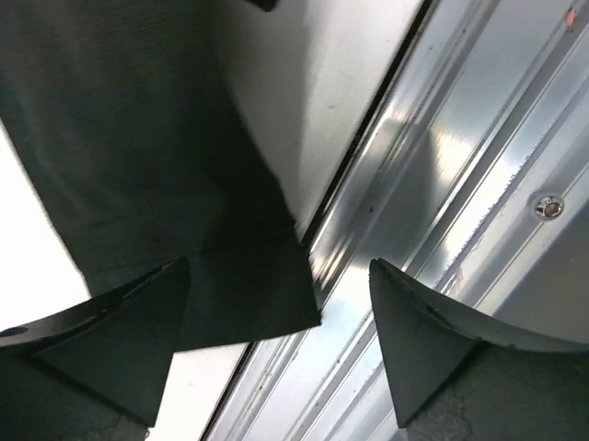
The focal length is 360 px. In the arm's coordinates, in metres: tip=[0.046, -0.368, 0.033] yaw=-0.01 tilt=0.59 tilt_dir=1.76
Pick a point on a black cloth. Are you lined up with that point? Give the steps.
Black cloth: pixel (148, 172)
Spot straight below the gripper: (285, 253)
Gap right in the image ≈ -0.059 m
Gap up in the image ≈ 0.035 m
Image right, in the arm's axes = (cos(yaw), sin(yaw)) = (cos(-0.01), sin(-0.01)) = (1.000, -0.010)
Image up, in the arm's axes = (-sin(yaw), cos(yaw)) = (0.010, 1.000)
Move = gap right × image right + gap up × image up = -0.059 × (1.000, -0.010) + 0.035 × (0.010, 1.000) = (-0.059, 0.036) m
Target = tip + move = (0.046, -0.368) + (-0.059, 0.036) = (-0.013, -0.332) m
Distance to move = √((-0.059)² + 0.036²) = 0.069 m
Lined up (within 0.02 m)? 0.069 ≥ 0.02, so no
